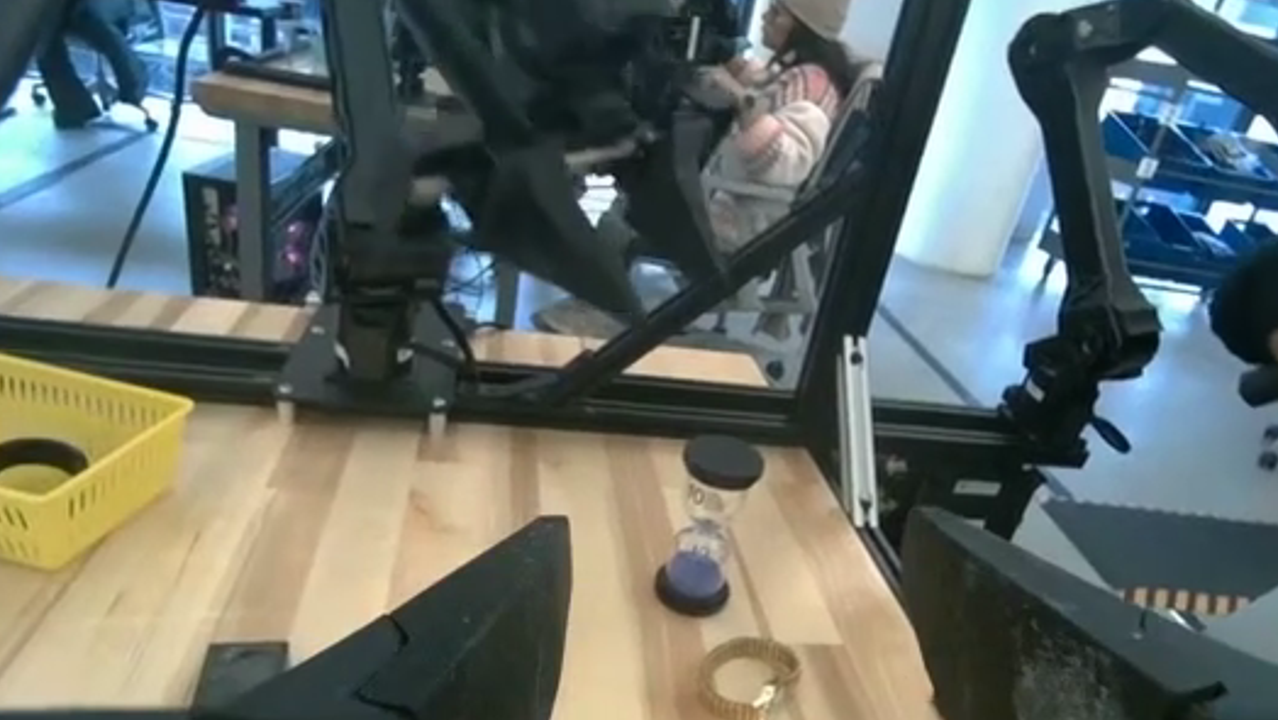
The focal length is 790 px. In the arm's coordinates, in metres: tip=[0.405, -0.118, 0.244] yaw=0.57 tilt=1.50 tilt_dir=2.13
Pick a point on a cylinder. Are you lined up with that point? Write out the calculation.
Cylinder: pixel (715, 533)
Spot straight below the gripper: below the image
Offset right in the image ≈ 0.047 m
Offset up in the image ≈ 0.299 m
Image right, in the arm's axes = (cos(yaw), sin(yaw)) = (cos(0.57), sin(0.57)) = (0.842, 0.540)
Image up, in the arm's axes = (-sin(yaw), cos(yaw)) = (-0.540, 0.842)
Move = offset right × image right + offset up × image up = 0.047 × (0.842, 0.540) + 0.299 × (-0.540, 0.842) = (-0.122, 0.277) m
Goal = tip + move = (0.405, -0.118) + (-0.122, 0.277) = (0.283, 0.159) m
Distance to move = √((-0.122)² + 0.277²) = 0.303 m
Lined up (within 0.02 m)? 0.303 ≥ 0.02, so no
